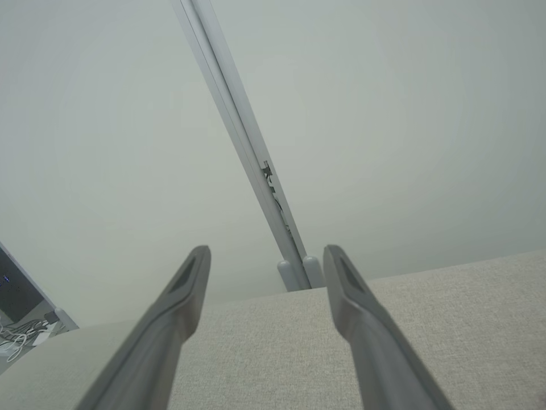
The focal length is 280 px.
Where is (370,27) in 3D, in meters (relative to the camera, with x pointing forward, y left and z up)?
(0.487, -0.160, 0.292)

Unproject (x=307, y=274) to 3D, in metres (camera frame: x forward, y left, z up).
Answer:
(0.677, -0.083, -0.170)

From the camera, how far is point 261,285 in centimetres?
74.0

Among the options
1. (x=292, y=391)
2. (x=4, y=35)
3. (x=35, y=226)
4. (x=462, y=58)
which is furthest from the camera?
(x=35, y=226)

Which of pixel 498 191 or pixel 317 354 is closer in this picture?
pixel 317 354

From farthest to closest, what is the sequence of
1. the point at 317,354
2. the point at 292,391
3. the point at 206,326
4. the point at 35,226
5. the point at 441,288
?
the point at 35,226
the point at 206,326
the point at 441,288
the point at 317,354
the point at 292,391

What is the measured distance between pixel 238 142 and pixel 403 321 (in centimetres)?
46.7

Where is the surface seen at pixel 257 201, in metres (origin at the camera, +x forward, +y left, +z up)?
(0.655, 0.037, 0.008)

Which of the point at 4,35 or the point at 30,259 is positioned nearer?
the point at 4,35

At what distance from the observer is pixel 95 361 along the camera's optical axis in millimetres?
402

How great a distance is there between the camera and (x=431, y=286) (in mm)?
320

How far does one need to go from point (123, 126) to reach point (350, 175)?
52.2 centimetres

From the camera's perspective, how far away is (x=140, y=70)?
0.598m

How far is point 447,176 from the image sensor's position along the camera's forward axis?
53.7cm

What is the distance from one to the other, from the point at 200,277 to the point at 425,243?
2.006ft

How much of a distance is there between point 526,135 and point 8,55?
1084 mm

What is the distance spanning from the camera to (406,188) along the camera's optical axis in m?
0.563

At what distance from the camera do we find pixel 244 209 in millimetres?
667

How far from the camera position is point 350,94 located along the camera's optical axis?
1.738 feet

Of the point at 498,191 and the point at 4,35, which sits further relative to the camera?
the point at 4,35

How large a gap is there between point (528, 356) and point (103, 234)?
2.949 feet

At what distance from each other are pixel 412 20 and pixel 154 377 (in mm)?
583

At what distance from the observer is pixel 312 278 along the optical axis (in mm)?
678
